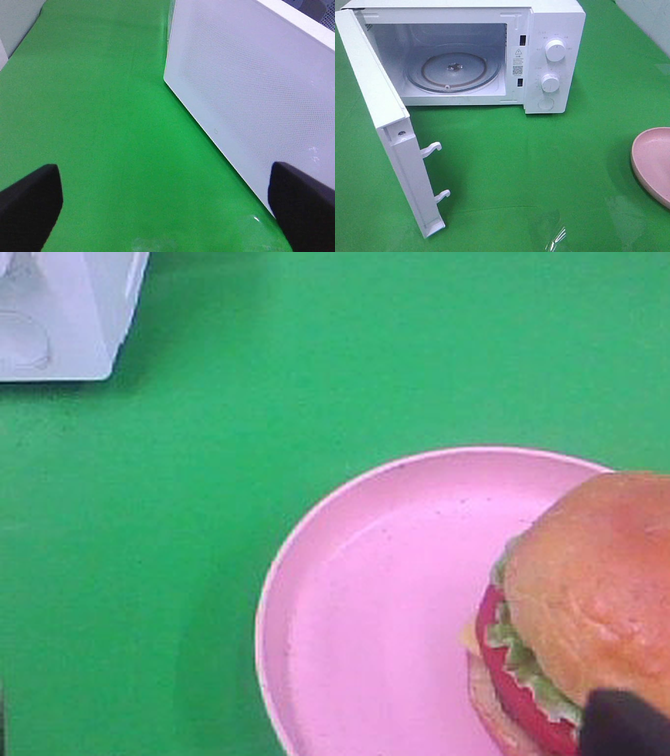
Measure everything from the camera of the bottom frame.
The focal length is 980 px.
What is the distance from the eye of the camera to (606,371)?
0.54 meters

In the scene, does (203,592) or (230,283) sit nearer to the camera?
(203,592)

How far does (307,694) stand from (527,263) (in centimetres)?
32.9

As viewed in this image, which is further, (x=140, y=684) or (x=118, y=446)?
(x=118, y=446)

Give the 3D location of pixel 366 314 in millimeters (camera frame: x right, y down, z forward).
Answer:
(18, -111, 575)

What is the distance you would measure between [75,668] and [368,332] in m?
0.26

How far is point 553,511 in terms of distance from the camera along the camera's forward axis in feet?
1.16

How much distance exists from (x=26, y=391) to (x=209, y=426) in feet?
0.35

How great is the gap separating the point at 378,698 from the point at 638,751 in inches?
11.71

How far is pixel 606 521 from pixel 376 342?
0.26 m

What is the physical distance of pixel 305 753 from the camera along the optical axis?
38.2cm

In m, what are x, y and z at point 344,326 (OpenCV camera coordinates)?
(0.006, -0.103, 0.569)

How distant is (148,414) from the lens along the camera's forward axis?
523 millimetres

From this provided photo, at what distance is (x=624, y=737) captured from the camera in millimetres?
111

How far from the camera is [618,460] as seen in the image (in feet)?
1.62

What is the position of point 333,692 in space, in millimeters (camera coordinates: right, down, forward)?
(-1, 77, 402)

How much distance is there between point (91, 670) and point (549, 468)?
0.22 m

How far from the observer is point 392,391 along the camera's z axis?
0.53 m

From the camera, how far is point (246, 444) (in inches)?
19.96

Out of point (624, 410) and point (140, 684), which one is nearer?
point (140, 684)

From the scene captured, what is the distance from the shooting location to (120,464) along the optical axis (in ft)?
1.64
